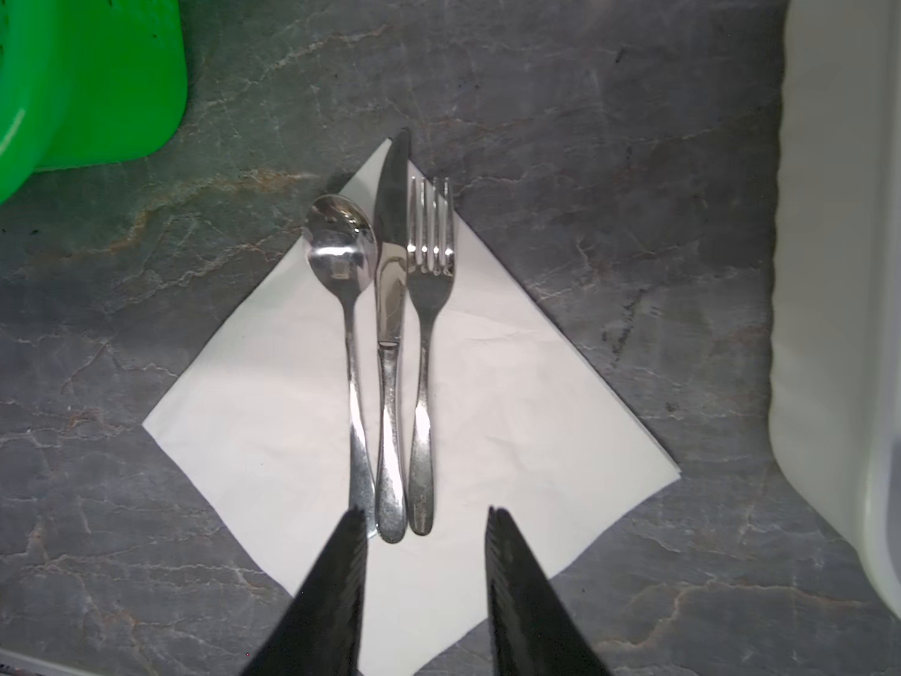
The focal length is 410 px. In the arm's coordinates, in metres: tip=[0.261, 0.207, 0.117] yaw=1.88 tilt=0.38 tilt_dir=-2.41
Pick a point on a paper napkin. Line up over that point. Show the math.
Paper napkin: at (529, 441)
Spot straight below the gripper: (454, 384)
Offset right in the picture ~ 0.036 m
Offset up in the picture ~ -0.026 m
Picture right, in the arm's axes = (cos(yaw), sin(yaw)) = (cos(1.88), sin(1.88)) = (-0.304, 0.953)
Picture up, in the arm's axes = (-sin(yaw), cos(yaw)) = (-0.953, -0.304)
Move = offset right * picture right + offset up * picture up = 0.036 * (-0.304, 0.953) + (-0.026) * (-0.953, -0.304) = (0.014, 0.042) m
Target = tip + move = (0.261, 0.207) + (0.014, 0.042) = (0.275, 0.249) m
Distance to move = sqrt(0.014**2 + 0.042**2) = 0.044 m
Lined up before moving (within 0.02 m)? 0.044 >= 0.02, so no
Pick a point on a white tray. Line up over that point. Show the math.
White tray: at (842, 266)
Spot straight below the gripper: (454, 384)
Offset right in the picture ~ 0.124 m
Offset up in the picture ~ 0.056 m
Picture right, in the arm's axes = (cos(yaw), sin(yaw)) = (cos(1.88), sin(1.88)) = (-0.304, 0.953)
Picture up, in the arm's axes = (-sin(yaw), cos(yaw)) = (-0.953, -0.304)
Move = offset right * picture right + offset up * picture up = 0.124 * (-0.304, 0.953) + 0.056 * (-0.953, -0.304) = (-0.091, 0.101) m
Target = tip + move = (0.261, 0.207) + (-0.091, 0.101) = (0.170, 0.308) m
Distance to move = sqrt((-0.091)**2 + 0.101**2) = 0.136 m
Lined up before moving (within 0.02 m)? 0.136 >= 0.02, so no
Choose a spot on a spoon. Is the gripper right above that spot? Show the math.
Spoon: at (350, 353)
Spot straight below the gripper: (454, 384)
Offset right in the picture ~ -0.052 m
Offset up in the picture ~ 0.012 m
Picture right, in the arm's axes = (cos(yaw), sin(yaw)) = (cos(1.88), sin(1.88)) = (-0.304, 0.953)
Picture up, in the arm's axes = (-sin(yaw), cos(yaw)) = (-0.953, -0.304)
Move = offset right * picture right + offset up * picture up = -0.052 * (-0.304, 0.953) + 0.012 * (-0.953, -0.304) = (0.004, -0.053) m
Target = tip + move = (0.261, 0.207) + (0.004, -0.053) = (0.265, 0.154) m
Distance to move = sqrt(0.004**2 + (-0.053)**2) = 0.053 m
Lined up (within 0.02 m)? 0.053 >= 0.02, so no
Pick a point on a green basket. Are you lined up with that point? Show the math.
Green basket: at (108, 77)
Spot straight below the gripper: (454, 384)
Offset right in the picture ~ -0.118 m
Offset up in the picture ~ 0.117 m
Picture right, in the arm's axes = (cos(yaw), sin(yaw)) = (cos(1.88), sin(1.88)) = (-0.304, 0.953)
Picture up, in the arm's axes = (-sin(yaw), cos(yaw)) = (-0.953, -0.304)
Move = offset right * picture right + offset up * picture up = -0.118 * (-0.304, 0.953) + 0.117 * (-0.953, -0.304) = (-0.076, -0.148) m
Target = tip + move = (0.261, 0.207) + (-0.076, -0.148) = (0.185, 0.059) m
Distance to move = sqrt((-0.076)**2 + (-0.148)**2) = 0.166 m
Lined up (within 0.02 m)? 0.166 >= 0.02, so no
